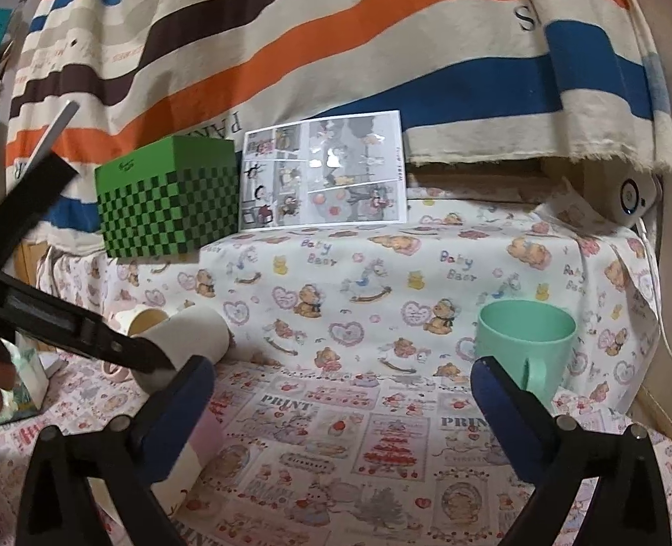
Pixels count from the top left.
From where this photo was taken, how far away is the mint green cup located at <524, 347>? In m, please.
0.179m.

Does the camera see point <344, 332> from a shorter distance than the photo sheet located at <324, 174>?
Yes.

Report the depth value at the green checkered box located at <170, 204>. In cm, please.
28.7cm.

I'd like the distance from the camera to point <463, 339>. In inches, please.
10.8in.

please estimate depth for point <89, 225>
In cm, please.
40.5cm.

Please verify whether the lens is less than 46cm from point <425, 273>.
Yes.

